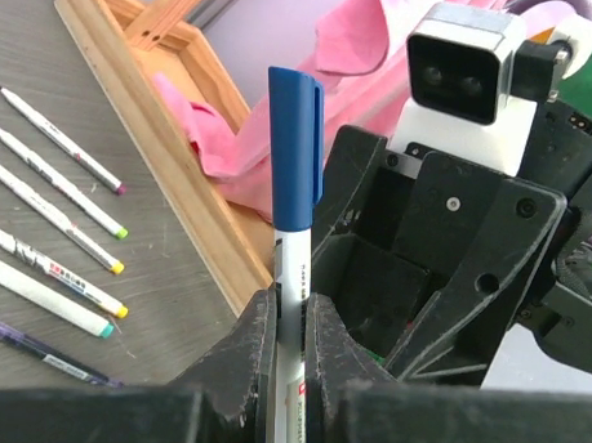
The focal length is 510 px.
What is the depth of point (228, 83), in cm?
74.1
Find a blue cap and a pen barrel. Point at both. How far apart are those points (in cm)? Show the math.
Blue cap: pixel (296, 92), depth ≈ 12.2 cm
Pen barrel: pixel (0, 272), depth ≈ 32.1 cm
Offset across the image ≈ 19.6 cm
Depth offset = 32.1 − 12.2 = 19.9 cm
Straight-line distance = √(offset across the image² + depth offset²) = √(19.6² + 19.9²) = 27.9 cm
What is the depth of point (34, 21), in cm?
51.6
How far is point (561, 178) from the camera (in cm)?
25.2
